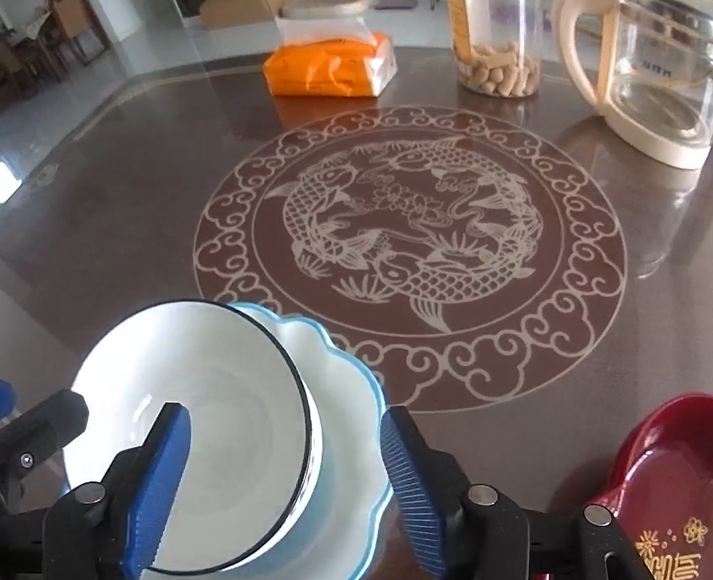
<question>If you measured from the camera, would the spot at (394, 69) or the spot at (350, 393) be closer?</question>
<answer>spot at (350, 393)</answer>
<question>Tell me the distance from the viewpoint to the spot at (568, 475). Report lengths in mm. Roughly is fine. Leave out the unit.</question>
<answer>193</answer>
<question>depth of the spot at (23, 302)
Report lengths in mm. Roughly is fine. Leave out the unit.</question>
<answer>333</answer>
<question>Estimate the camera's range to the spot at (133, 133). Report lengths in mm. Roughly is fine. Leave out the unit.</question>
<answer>512</answer>
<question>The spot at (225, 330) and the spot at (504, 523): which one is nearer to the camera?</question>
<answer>spot at (504, 523)</answer>
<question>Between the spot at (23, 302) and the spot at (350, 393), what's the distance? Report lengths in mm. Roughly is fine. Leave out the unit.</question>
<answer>375</answer>
